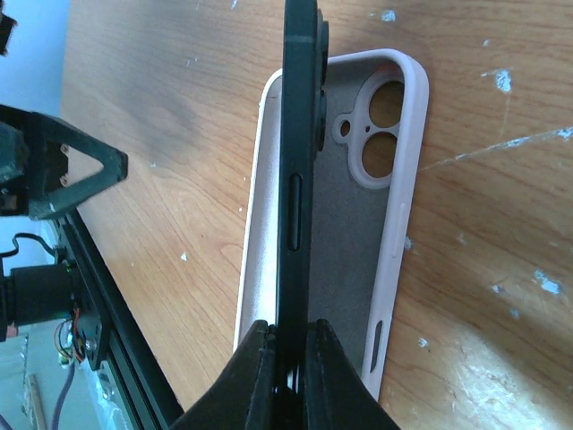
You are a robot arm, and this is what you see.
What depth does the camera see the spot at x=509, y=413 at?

Depth: 3.8 inches.

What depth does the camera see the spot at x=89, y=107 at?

Depth: 15.5 inches.

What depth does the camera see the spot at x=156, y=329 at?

Depth: 10.6 inches.

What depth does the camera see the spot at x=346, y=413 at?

Depth: 2.0 inches.

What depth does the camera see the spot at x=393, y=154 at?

Depth: 4.8 inches.

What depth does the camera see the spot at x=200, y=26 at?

Depth: 8.5 inches.

